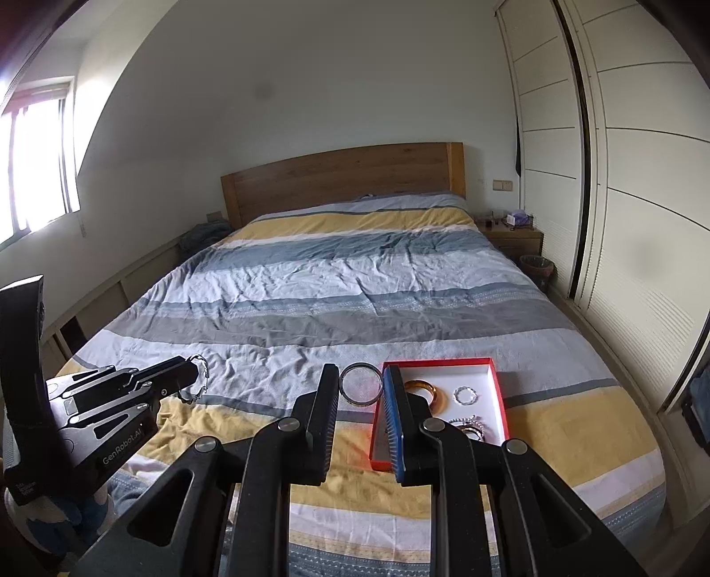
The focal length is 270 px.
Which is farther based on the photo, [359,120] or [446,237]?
[359,120]

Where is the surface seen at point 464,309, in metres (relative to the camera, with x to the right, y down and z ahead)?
(0.273, 0.018, 0.689)

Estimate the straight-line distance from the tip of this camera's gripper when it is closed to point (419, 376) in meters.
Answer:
0.398

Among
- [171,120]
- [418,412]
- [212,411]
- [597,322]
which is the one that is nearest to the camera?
[418,412]

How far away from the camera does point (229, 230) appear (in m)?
2.002

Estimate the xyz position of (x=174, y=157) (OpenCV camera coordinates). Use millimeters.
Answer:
(-1594, -1237, 1684)

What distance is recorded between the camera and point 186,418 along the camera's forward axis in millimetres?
438

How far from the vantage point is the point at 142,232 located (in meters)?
1.496

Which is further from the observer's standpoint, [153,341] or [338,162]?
[338,162]

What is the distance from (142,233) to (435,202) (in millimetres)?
2080

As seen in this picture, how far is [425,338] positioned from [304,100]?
1.945 meters

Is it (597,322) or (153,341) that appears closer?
(153,341)

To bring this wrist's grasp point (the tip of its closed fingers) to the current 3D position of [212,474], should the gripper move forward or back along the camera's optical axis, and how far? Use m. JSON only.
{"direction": "back", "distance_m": 0.075}

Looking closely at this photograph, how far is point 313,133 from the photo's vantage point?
5.593 ft

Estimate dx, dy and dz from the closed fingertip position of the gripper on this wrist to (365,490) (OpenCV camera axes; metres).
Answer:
(0.004, 0.225, 0.188)

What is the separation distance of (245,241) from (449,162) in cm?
147.4

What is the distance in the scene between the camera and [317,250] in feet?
4.110

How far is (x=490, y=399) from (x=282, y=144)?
2.073 m

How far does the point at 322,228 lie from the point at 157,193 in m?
1.448

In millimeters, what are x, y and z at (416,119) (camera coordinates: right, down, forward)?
(393, -1302, 1602)

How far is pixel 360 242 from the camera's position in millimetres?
1300

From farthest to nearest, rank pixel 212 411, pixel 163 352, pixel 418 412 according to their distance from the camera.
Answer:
1. pixel 163 352
2. pixel 212 411
3. pixel 418 412

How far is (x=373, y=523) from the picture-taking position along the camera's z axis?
0.877 ft

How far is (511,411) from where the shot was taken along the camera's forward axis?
38.4cm

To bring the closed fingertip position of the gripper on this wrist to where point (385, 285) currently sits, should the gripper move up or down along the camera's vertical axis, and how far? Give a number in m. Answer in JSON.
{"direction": "up", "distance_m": 0.089}

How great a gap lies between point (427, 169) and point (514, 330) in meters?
1.525

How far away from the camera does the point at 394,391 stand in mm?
97
